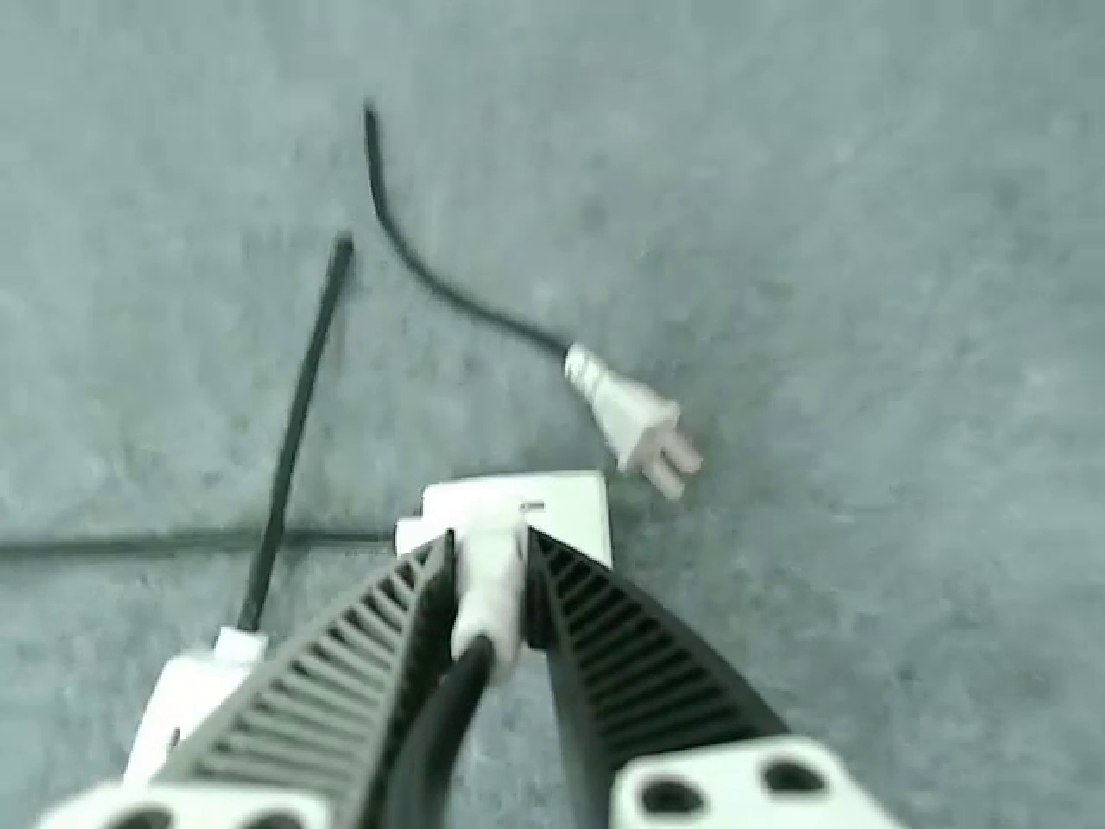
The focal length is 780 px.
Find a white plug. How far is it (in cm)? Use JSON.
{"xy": [639, 422], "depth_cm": 21.8}
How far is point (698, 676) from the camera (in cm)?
9.3
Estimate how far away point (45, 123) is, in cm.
26.8
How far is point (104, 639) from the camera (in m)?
0.211
